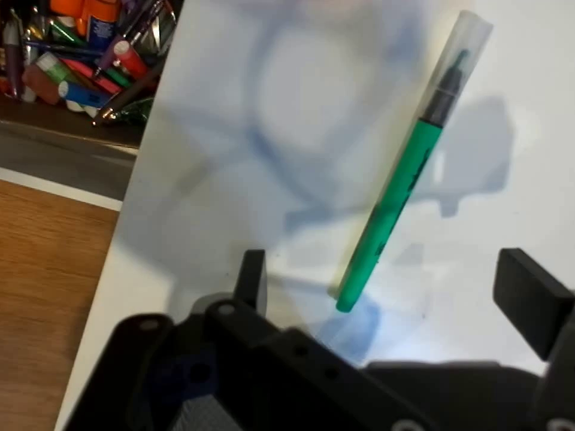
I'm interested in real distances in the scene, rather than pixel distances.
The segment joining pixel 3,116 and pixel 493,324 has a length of 18.1 inches.
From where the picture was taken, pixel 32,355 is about 40.3 inches away.
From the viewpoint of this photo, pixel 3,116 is 17.0 inches away.
